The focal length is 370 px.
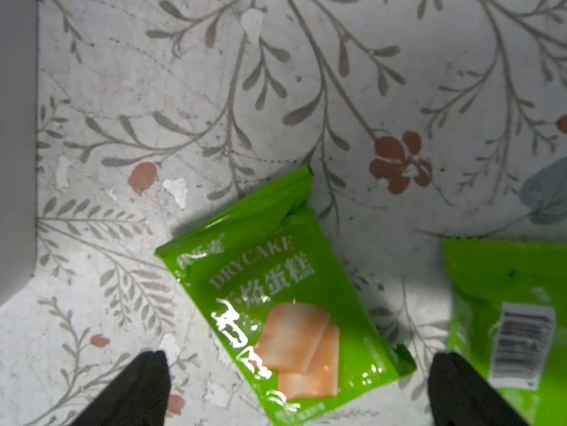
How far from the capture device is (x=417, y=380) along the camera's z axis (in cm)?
13.5

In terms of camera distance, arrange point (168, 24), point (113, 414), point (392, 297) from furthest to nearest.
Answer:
1. point (392, 297)
2. point (168, 24)
3. point (113, 414)

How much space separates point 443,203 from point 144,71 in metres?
0.098

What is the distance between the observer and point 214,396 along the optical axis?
145 millimetres

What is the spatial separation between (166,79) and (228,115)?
0.067 ft

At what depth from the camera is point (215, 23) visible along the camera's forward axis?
100mm

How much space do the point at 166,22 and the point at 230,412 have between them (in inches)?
5.01

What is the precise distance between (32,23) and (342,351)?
0.418 feet

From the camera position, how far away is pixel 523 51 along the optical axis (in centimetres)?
9.5

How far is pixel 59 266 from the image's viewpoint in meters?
0.131

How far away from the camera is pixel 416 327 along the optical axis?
0.421 ft

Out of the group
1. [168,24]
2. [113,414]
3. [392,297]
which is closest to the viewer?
[113,414]

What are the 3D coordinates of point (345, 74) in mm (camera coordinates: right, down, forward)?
(18, -38, 101)

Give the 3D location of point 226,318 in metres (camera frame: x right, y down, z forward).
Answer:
(-0.017, 0.029, 0.116)

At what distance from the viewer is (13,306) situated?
13.9cm

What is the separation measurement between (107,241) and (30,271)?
2.9 cm

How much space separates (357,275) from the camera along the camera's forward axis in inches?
4.85

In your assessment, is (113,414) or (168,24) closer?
(113,414)

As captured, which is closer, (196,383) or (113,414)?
(113,414)

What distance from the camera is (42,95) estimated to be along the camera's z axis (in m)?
0.111

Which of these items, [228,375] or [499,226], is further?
[228,375]

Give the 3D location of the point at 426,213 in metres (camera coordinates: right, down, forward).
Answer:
(0.045, 0.000, 0.114)
